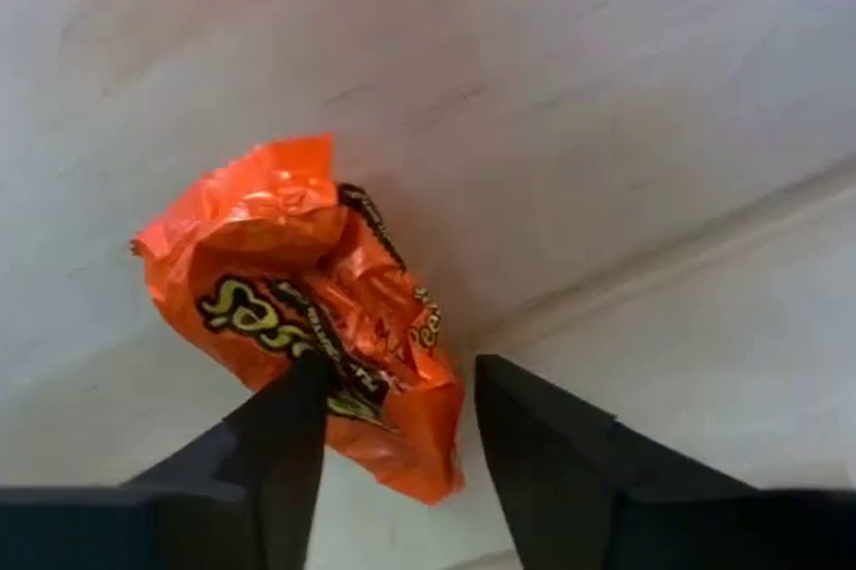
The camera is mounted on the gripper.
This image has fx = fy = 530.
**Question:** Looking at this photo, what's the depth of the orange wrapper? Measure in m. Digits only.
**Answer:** 0.095

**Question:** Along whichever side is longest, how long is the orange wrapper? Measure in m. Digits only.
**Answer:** 0.075

